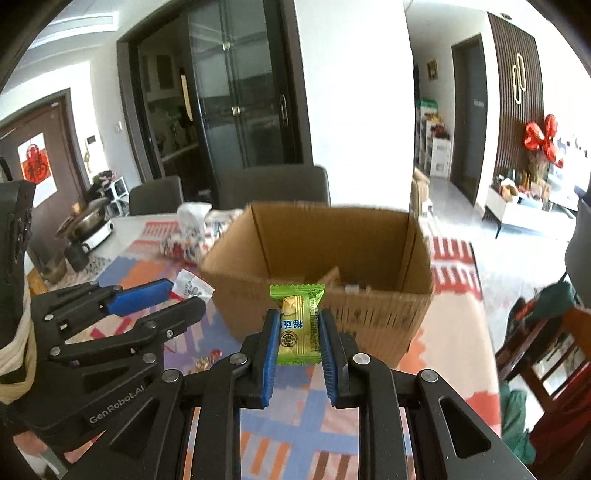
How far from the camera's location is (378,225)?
0.28m

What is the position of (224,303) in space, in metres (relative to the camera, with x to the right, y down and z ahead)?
(-0.084, 0.055, 0.243)

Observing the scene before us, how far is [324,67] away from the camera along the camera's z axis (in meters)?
0.90

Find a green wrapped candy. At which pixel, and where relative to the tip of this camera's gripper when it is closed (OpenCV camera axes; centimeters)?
(297, 325), offset (-0.2, 0.0, -1.7)

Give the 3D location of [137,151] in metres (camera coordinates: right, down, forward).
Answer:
(-1.390, -0.890, 1.453)

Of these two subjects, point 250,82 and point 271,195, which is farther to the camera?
point 250,82

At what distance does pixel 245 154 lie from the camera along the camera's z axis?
1.44 m

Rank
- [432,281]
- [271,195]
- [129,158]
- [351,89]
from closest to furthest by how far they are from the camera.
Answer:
[432,281] < [271,195] < [351,89] < [129,158]

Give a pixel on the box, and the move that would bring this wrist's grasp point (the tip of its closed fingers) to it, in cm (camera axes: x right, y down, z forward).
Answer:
[369,318], offset (6.0, 1.9, 5.6)

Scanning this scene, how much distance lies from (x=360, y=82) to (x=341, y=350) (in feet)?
4.23

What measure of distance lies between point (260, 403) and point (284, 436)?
20.8 centimetres

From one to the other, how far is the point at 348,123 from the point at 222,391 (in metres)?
1.30

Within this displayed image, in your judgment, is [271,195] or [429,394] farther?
[271,195]

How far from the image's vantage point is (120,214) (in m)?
1.63

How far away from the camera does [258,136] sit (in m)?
1.33

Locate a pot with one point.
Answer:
(89, 225)

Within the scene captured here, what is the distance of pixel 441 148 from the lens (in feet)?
8.33

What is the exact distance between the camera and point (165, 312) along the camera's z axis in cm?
11.1

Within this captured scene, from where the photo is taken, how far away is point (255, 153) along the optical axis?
4.661ft

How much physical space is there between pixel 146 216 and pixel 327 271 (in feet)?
2.75
